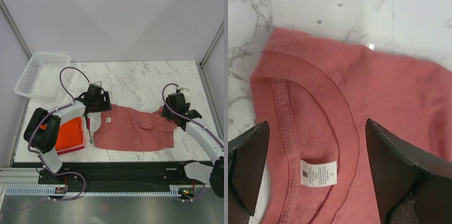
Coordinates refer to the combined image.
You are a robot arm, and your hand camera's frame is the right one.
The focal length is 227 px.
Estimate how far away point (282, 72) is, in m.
0.161
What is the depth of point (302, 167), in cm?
19.4
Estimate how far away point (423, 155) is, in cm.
8.9
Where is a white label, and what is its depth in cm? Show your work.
Pixel: (319, 174)
Opposite edges: (300, 173), (336, 173)
Apparent span = 336 − 300 = 36 px
True span ≈ 3.2 cm
Depth = focal length × true span / apparent span = 227 × 3.2 / 36 = 20.2 cm
